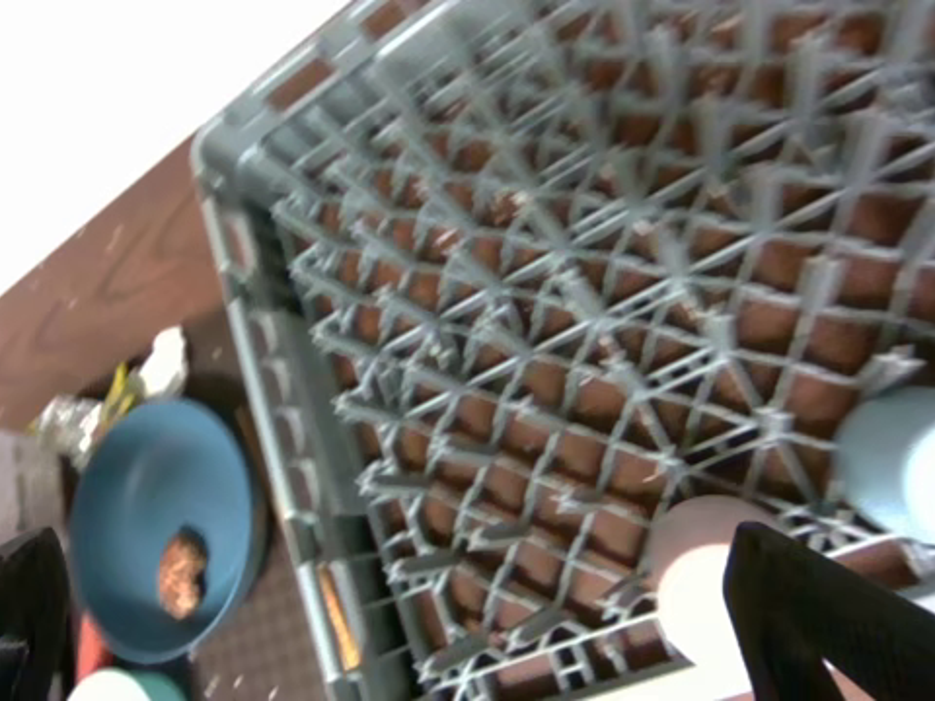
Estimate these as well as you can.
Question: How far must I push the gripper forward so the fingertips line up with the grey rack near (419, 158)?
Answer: 44.1 cm

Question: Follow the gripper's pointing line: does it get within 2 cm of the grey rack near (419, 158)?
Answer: Yep

